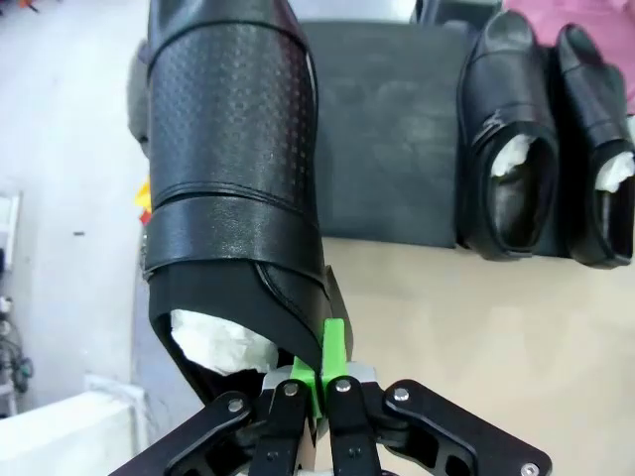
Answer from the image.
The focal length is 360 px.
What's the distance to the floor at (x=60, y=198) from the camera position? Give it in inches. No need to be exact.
63 inches

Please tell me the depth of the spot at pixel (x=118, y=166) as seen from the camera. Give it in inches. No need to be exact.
61 inches

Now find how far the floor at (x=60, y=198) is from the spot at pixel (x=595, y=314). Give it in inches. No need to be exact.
87 inches

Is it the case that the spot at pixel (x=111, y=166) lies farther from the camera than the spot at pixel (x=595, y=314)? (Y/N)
Y

